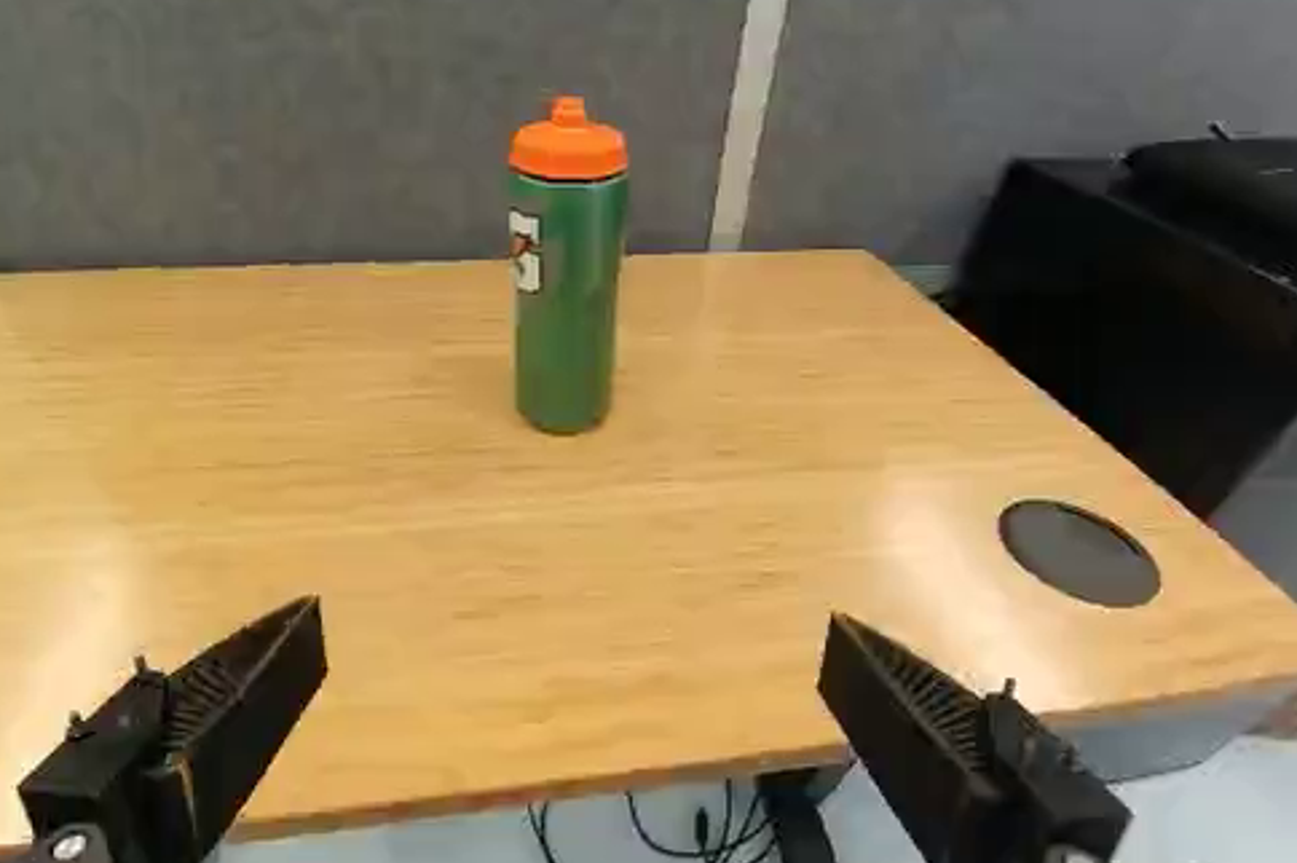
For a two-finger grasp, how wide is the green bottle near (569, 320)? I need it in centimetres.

The width across the green bottle near (569, 320) works out to 7.1 centimetres.

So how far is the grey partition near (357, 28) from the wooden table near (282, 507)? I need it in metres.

The distance from the grey partition near (357, 28) to the wooden table near (282, 507) is 0.486 metres.

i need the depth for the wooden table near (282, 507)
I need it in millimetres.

The camera is separated from the wooden table near (282, 507) by 413 millimetres.

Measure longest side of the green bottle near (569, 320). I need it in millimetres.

The estimated length of the green bottle near (569, 320) is 216 millimetres.

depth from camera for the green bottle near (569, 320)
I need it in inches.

Relative to the camera, the green bottle near (569, 320) sits at a depth of 16.6 inches.

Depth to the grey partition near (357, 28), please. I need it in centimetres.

The grey partition near (357, 28) lies at roughly 60.1 centimetres from the camera.

